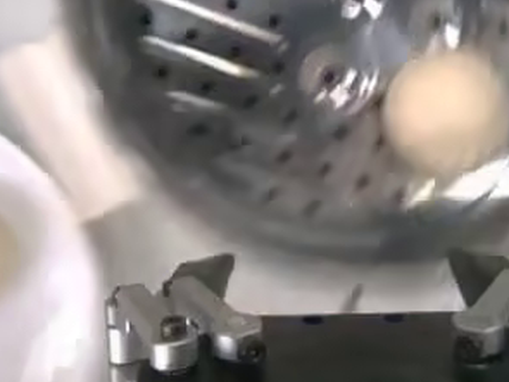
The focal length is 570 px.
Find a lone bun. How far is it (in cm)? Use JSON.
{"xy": [451, 104], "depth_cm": 31.0}
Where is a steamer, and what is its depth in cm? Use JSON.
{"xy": [368, 21], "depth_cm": 33.3}
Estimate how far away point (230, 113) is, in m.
0.317
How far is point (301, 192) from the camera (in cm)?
33.1
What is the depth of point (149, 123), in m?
0.302
